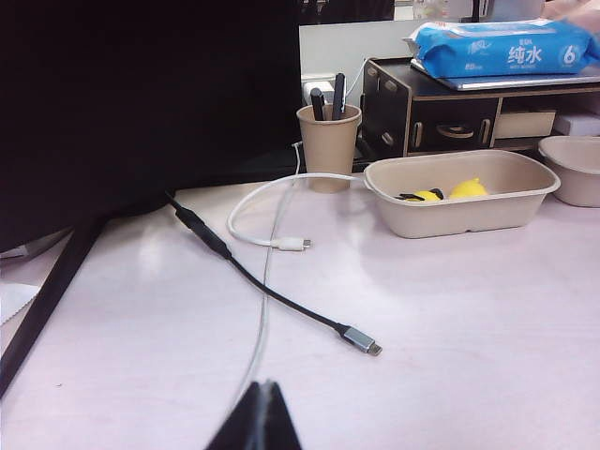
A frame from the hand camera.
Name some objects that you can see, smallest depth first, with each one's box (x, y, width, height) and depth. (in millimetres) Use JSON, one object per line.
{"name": "black usb-c cable", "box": [166, 192, 216, 163], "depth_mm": 299}
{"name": "black monitor", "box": [0, 0, 301, 252], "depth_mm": 372}
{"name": "white usb cable", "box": [227, 172, 137, 79], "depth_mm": 416}
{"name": "yellow toy", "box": [449, 177, 39, 22], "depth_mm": 440}
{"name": "yellow toy", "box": [397, 188, 46, 14], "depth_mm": 445}
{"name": "black pen", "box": [310, 87, 14, 34], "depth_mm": 448}
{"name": "beige plastic container", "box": [365, 150, 195, 88], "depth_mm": 468}
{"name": "black desk organizer", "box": [361, 58, 239, 101], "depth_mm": 481}
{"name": "blue wet wipes pack", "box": [406, 19, 194, 59], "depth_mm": 483}
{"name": "brown paper cup", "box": [296, 104, 66, 89], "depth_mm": 489}
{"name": "black pen", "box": [332, 73, 13, 47], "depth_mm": 513}
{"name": "beige plastic container", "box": [539, 136, 61, 71], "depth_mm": 519}

